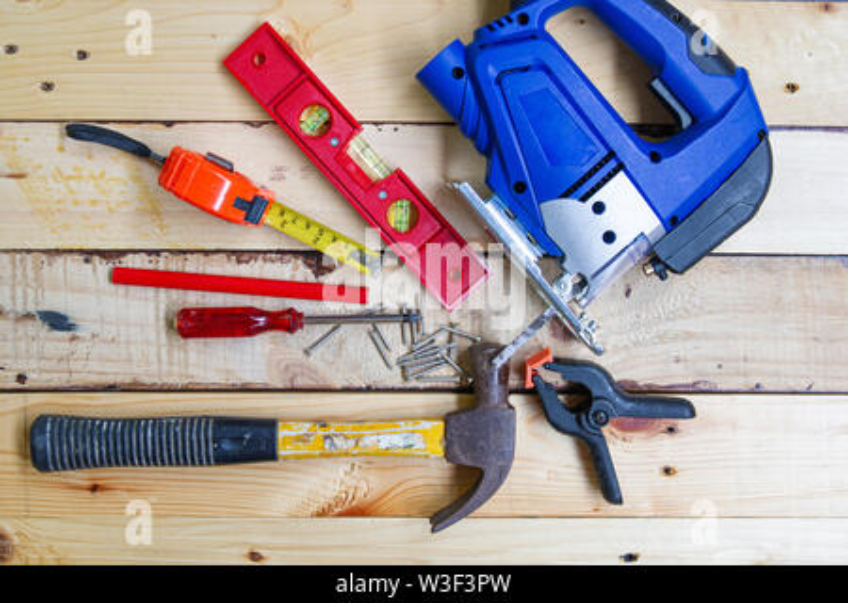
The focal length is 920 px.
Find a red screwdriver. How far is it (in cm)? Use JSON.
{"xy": [264, 321], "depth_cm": 58.7}
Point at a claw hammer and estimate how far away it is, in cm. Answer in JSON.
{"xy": [298, 438], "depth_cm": 58.0}
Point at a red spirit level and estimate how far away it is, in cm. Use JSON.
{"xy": [357, 166], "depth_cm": 59.3}
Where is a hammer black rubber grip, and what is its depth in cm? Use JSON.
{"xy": [149, 441], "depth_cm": 57.4}
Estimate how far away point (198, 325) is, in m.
0.59
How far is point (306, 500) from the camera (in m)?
0.61
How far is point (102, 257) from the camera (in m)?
0.60
